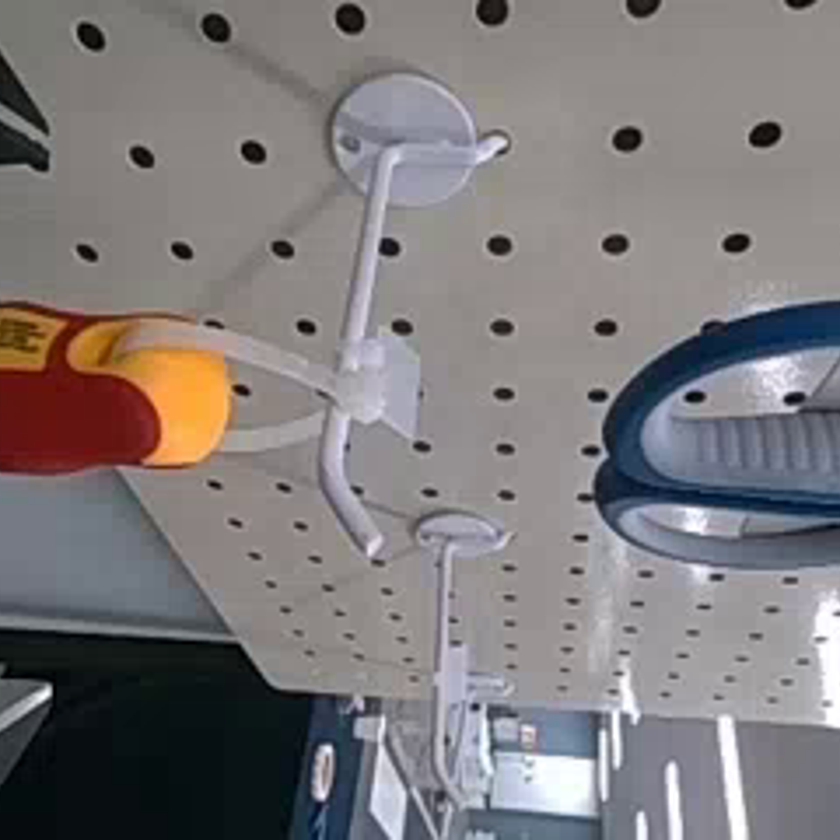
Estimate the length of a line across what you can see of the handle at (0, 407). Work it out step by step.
True size ≈ 2.8 cm
Edges: (0, 306), (0, 470)
Apparent size = 470 − 306 = 164 px
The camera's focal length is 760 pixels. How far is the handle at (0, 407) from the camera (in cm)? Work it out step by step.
Distance = focal length × true size ÷ apparent size = 760 × 2.8 ÷ 164 = 13.0 cm
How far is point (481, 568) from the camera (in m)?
0.333
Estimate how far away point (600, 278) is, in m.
0.198
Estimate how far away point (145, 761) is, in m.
1.486
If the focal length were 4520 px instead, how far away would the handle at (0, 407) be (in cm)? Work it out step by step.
Distance = focal length × true size ÷ apparent size = 4520 × 2.8 ÷ 164 = 77.2 cm
